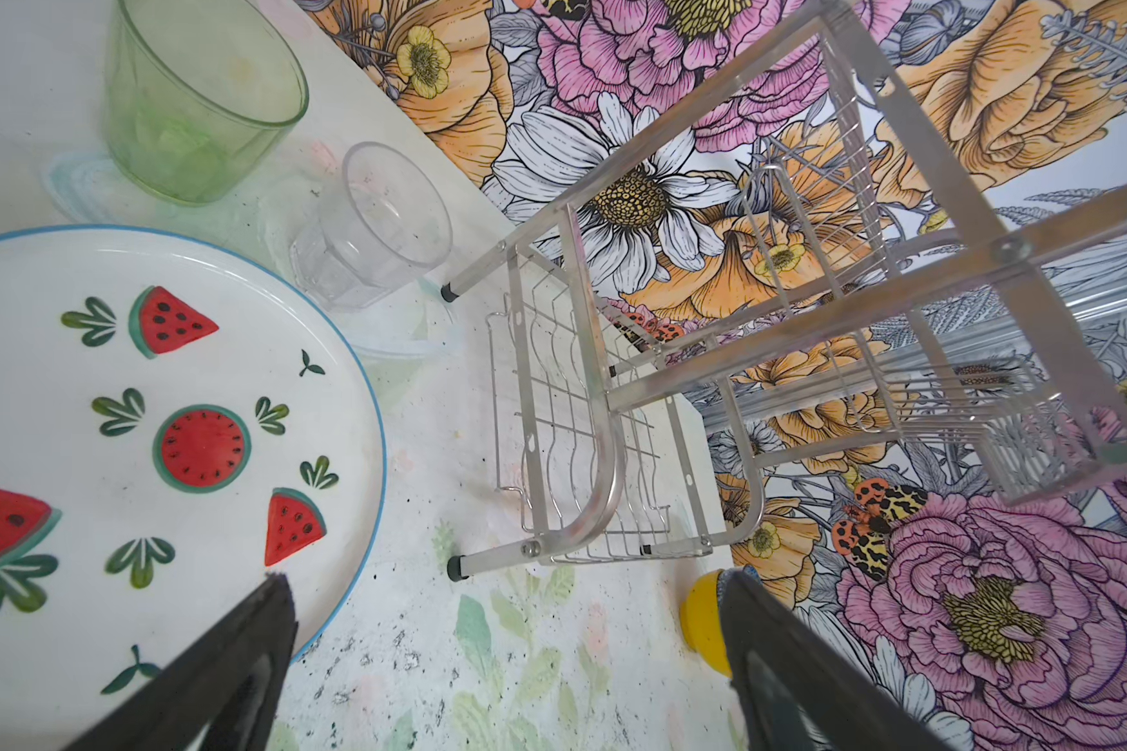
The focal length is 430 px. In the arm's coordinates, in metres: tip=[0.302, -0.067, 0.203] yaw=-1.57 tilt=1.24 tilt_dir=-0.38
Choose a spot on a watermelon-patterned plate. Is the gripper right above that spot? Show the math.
Watermelon-patterned plate: pixel (107, 417)
Going straight down, the gripper lands at: (197, 645)
Gap right in the picture ≈ -0.069 m
Gap up in the picture ≈ 0.076 m
Picture right, in the arm's axes = (cos(yaw), sin(yaw)) = (cos(-1.57), sin(-1.57)) = (0.001, -1.000)
Picture up, in the arm's axes = (-sin(yaw), cos(yaw)) = (1.000, 0.001)
Move = gap right × picture right + gap up × picture up = -0.069 × (0.001, -1.000) + 0.076 × (1.000, 0.001) = (0.076, 0.069) m
Goal = tip + move = (0.302, -0.067) + (0.076, 0.069) = (0.378, 0.002) m
Distance to move = √(0.076² + 0.069²) = 0.103 m
Lined up (within 0.02 m)? 0.103 ≥ 0.02, so no
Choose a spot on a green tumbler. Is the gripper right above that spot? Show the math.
Green tumbler: pixel (194, 95)
Going straight down, the gripper lands at: (197, 645)
Gap right in the picture ≈ -0.100 m
Gap up in the picture ≈ 0.190 m
Picture right, in the arm's axes = (cos(yaw), sin(yaw)) = (cos(-1.57), sin(-1.57)) = (0.001, -1.000)
Picture up, in the arm's axes = (-sin(yaw), cos(yaw)) = (1.000, 0.001)
Move = gap right × picture right + gap up × picture up = -0.100 × (0.001, -1.000) + 0.190 × (1.000, 0.001) = (0.190, 0.100) m
Goal = tip + move = (0.302, -0.067) + (0.190, 0.100) = (0.492, 0.033) m
Distance to move = √(0.190² + 0.100²) = 0.215 m
Lined up (within 0.02 m)? 0.215 ≥ 0.02, so no
